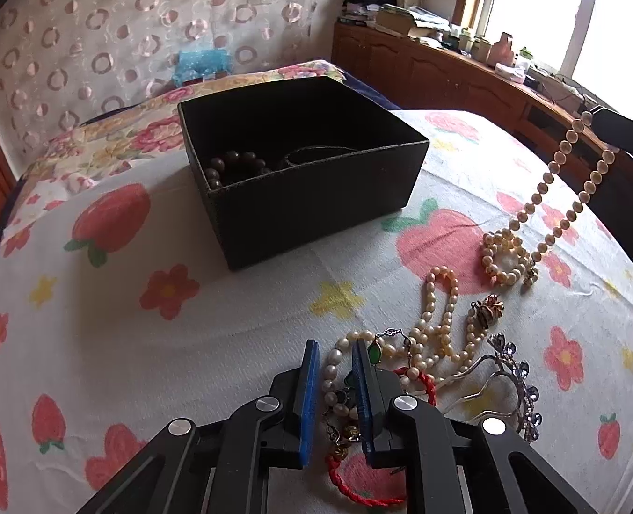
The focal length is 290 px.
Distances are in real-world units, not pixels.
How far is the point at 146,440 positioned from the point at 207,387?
43mm

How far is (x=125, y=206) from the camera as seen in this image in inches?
7.28

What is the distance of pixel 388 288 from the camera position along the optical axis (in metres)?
0.152

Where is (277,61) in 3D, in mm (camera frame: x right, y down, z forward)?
(-291, -1365, 1654)

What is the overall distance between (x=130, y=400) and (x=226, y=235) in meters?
0.095

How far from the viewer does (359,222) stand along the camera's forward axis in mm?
177

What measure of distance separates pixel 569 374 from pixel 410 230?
148 mm

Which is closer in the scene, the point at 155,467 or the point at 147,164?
the point at 155,467

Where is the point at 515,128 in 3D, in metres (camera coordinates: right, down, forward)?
(0.859, -0.591, 0.953)

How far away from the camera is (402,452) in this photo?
58mm

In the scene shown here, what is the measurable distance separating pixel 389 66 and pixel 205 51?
115.8 centimetres

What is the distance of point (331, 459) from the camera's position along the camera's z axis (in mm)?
95

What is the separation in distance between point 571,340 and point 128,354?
0.273m

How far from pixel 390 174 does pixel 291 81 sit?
0.122 m

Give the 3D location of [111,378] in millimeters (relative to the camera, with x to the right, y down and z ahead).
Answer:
(-106, 59, 109)

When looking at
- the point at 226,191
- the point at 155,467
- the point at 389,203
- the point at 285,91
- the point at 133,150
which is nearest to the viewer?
the point at 155,467

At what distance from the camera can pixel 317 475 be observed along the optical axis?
0.306 feet

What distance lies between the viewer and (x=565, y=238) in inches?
7.78

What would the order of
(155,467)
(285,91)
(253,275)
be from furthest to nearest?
(285,91) > (253,275) > (155,467)

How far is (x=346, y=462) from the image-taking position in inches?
3.82

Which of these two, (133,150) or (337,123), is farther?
(133,150)

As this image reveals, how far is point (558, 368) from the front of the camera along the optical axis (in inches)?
4.78

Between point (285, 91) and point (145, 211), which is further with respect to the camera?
point (285, 91)
